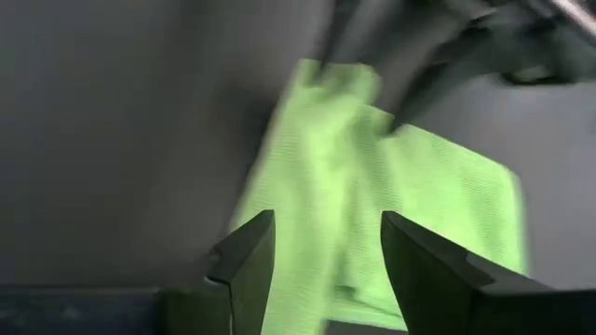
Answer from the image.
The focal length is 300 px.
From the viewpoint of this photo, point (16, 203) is 5.3in away.
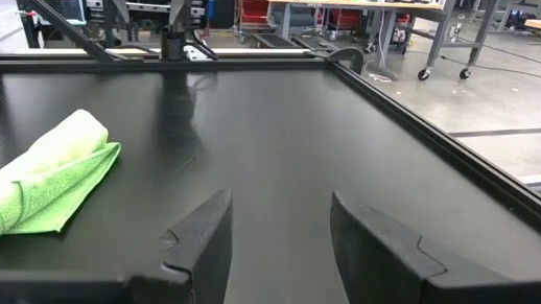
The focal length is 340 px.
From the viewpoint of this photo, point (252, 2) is 149.1in away.
